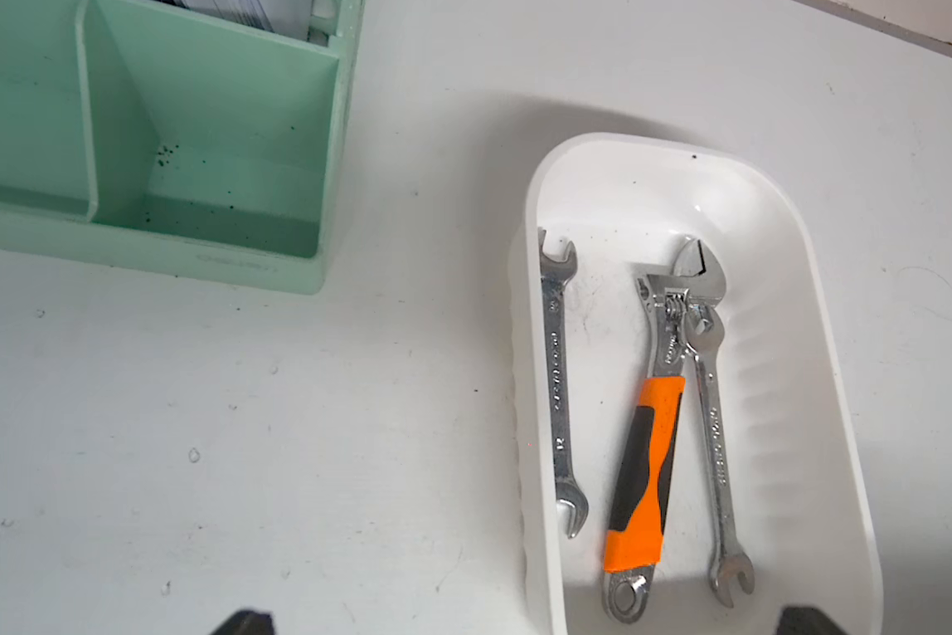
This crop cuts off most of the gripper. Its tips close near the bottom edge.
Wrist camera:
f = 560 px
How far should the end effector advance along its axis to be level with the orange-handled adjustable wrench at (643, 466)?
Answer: Roughly 17 centimetres.
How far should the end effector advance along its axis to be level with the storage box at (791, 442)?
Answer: Roughly 17 centimetres.
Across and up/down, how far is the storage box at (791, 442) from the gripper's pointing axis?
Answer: Right by 14 centimetres / down by 10 centimetres.
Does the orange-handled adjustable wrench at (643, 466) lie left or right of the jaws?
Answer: Right.
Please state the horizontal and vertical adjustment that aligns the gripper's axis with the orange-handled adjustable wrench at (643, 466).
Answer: Right by 6 centimetres / down by 11 centimetres.
